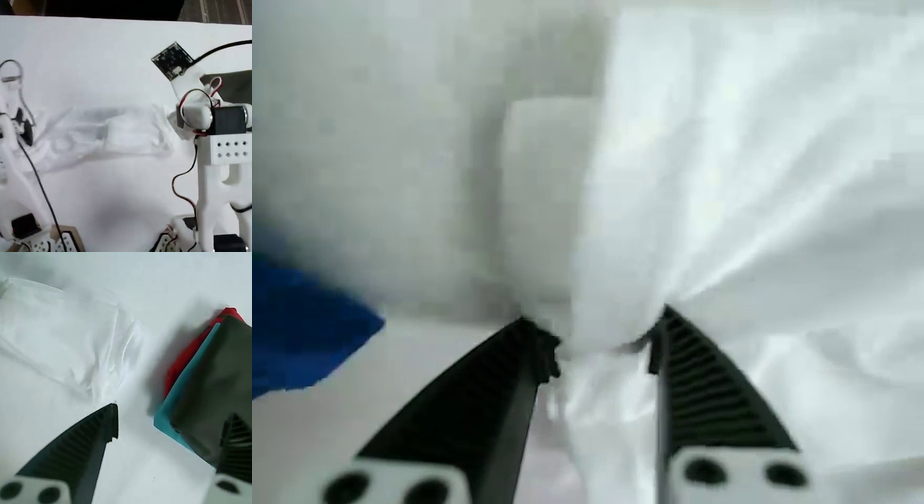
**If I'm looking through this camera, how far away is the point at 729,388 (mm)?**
95

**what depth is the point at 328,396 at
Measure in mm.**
125

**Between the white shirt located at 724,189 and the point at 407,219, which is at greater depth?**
white shirt located at 724,189

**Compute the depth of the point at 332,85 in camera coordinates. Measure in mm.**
71

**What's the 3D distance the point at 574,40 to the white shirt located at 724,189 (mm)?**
58

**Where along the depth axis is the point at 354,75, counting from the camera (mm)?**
70

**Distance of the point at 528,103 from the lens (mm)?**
77

